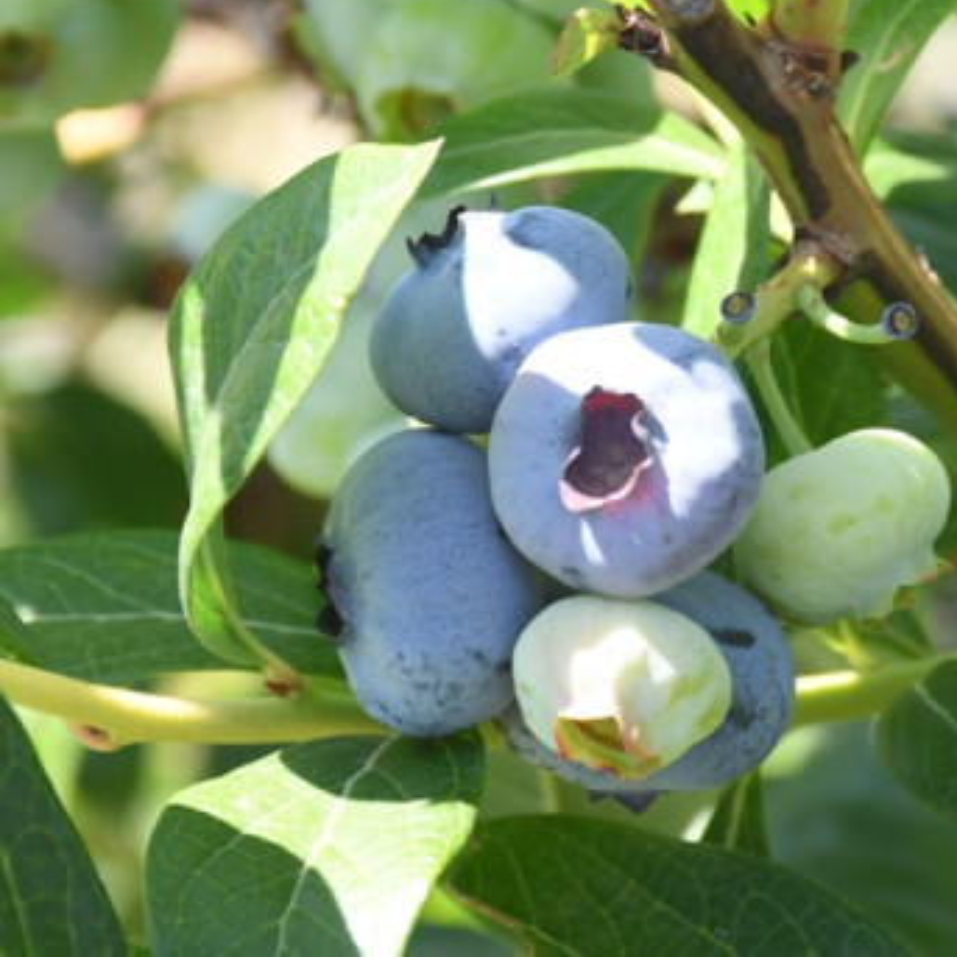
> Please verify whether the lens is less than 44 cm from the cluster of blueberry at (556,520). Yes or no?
Yes.
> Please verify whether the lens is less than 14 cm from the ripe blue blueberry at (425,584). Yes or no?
No.
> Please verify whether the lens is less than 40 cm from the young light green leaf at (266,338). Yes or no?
Yes.
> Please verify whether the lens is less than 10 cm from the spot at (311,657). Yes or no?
No.
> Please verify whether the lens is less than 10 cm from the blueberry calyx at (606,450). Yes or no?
No.
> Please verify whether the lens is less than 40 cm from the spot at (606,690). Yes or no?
Yes.
